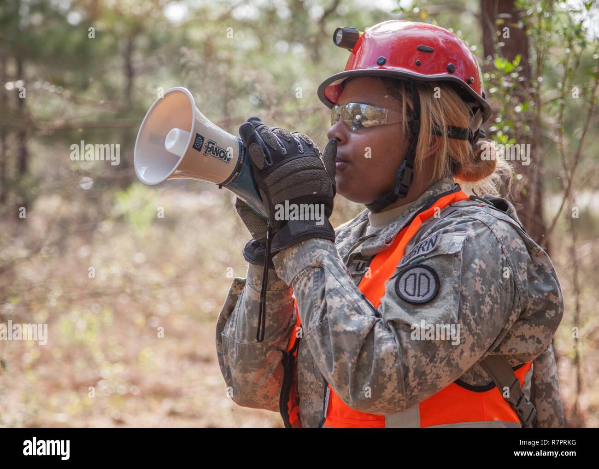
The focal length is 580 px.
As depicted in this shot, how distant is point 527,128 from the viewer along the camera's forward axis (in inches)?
132

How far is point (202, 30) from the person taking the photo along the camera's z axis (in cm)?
727

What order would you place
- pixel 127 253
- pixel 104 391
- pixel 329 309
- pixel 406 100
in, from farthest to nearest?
pixel 127 253 > pixel 104 391 > pixel 406 100 > pixel 329 309

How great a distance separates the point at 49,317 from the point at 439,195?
6.94m

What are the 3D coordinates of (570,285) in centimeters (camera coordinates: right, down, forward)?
(343, 64, 739)

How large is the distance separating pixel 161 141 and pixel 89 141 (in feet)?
29.0

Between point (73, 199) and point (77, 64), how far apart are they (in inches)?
112

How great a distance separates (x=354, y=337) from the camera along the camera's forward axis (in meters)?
1.66

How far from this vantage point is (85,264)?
8.98 metres

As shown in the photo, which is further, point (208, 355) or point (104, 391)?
point (208, 355)

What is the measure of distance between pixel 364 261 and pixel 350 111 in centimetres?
56

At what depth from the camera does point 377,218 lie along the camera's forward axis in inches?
91.0

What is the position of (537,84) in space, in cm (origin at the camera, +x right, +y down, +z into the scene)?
(147, -92, 360)

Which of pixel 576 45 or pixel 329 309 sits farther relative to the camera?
pixel 576 45

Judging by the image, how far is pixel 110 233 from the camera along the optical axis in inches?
351

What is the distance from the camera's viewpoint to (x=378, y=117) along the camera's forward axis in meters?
2.14

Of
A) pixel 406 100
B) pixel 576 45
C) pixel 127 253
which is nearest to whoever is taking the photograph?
pixel 406 100

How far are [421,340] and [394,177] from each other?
0.73 meters

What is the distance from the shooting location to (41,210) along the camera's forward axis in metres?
11.5

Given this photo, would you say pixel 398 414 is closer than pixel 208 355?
Yes

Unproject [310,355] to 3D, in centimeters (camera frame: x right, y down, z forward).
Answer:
(4, 46, 222)

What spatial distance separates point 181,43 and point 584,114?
5800mm

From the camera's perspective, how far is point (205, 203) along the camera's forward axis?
352 inches
